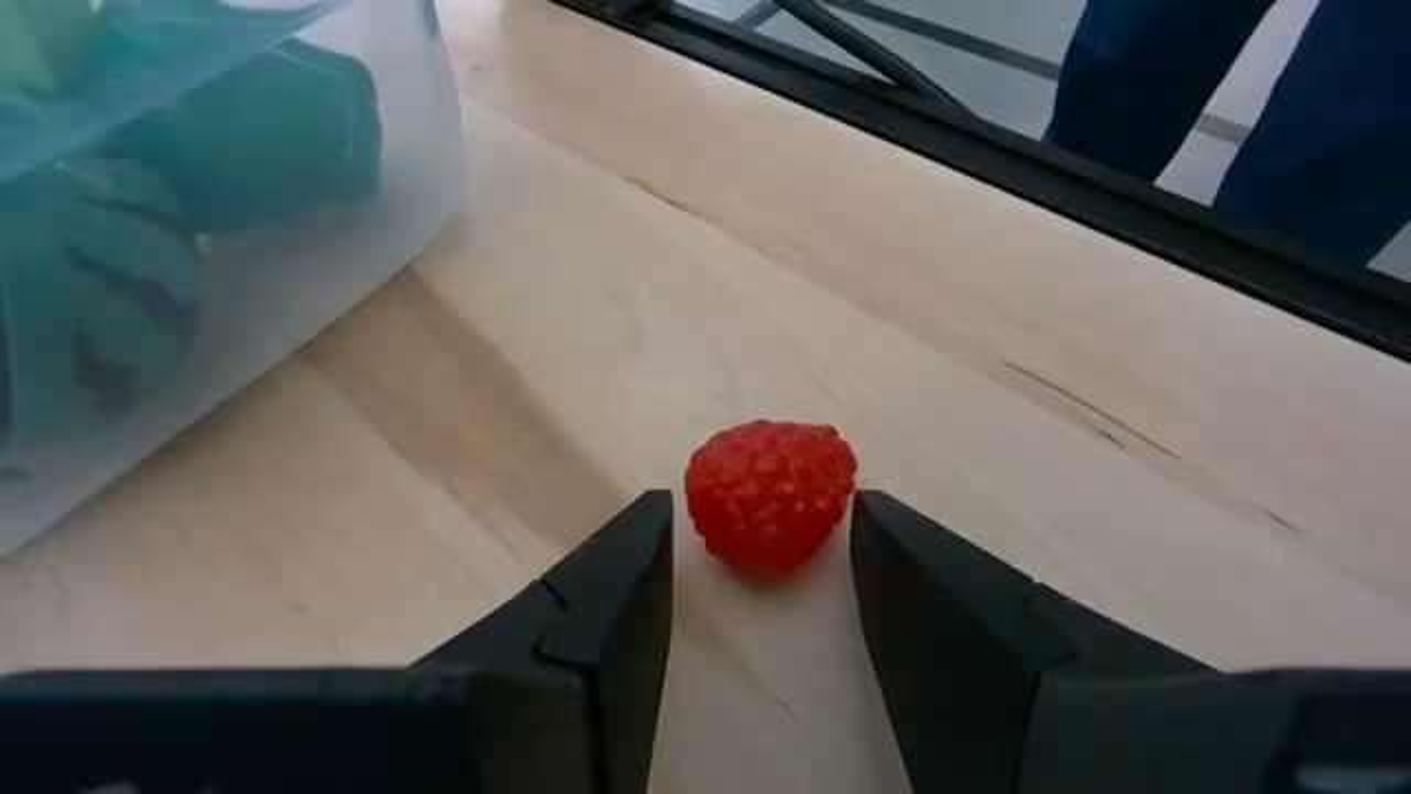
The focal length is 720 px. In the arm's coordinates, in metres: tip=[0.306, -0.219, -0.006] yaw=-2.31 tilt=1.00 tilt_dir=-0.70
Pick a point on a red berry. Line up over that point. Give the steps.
Red berry: pixel (768, 495)
Spot straight below the gripper: (776, 527)
Offset right in the picture ≈ -0.001 m
Offset up in the picture ≈ 0.000 m
Picture right, in the arm's axes = (cos(yaw), sin(yaw)) = (cos(-2.31), sin(-2.31)) = (-0.674, -0.739)
Picture up, in the arm's axes = (-sin(yaw), cos(yaw)) = (0.739, -0.674)
Move = offset right × picture right + offset up × picture up = -0.001 × (-0.674, -0.739) + 0.000 × (0.739, -0.674) = (0.001, 0.001) m
Target = tip + move = (0.306, -0.219) + (0.001, 0.001) = (0.307, -0.218) m
Distance to move = √(0.001² + 0.001²) = 0.001 m
Lined up to begin with (within 0.02 m)? 0.001 < 0.02, so yes
